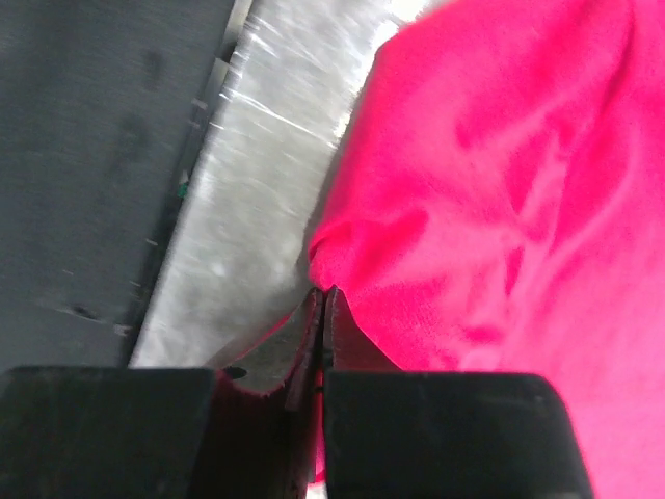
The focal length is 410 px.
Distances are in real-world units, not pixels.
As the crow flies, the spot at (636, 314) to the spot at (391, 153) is 5.5 inches.
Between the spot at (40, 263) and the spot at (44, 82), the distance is 2.1 inches.
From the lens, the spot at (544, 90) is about 5.5 inches away.
